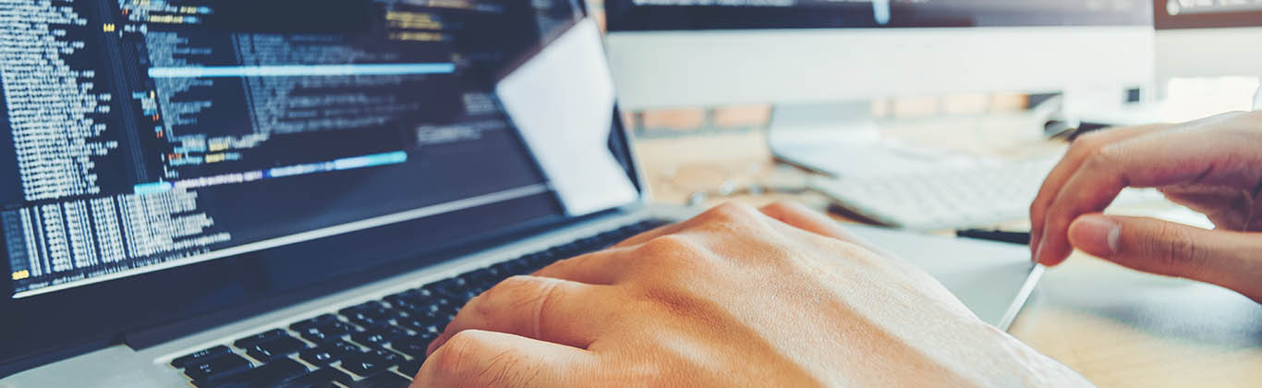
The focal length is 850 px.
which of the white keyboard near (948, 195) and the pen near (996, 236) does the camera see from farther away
The white keyboard

